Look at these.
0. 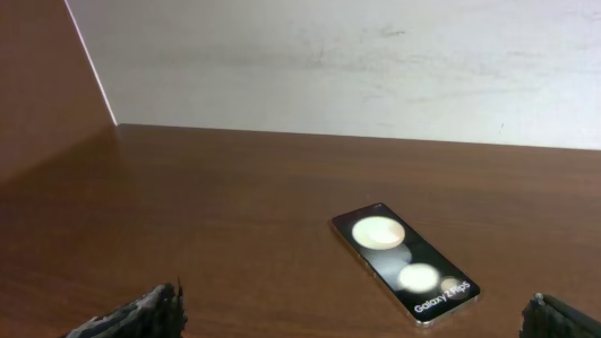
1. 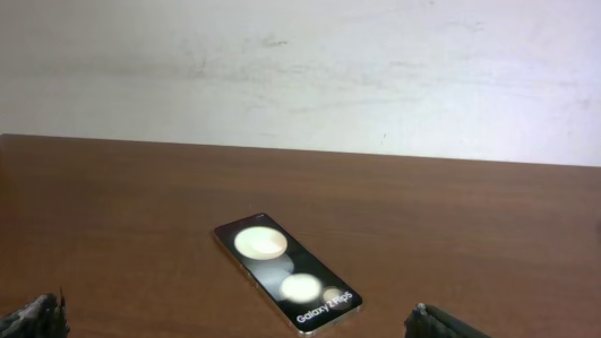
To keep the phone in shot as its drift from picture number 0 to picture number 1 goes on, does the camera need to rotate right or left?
left
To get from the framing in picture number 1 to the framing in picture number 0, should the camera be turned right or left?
left
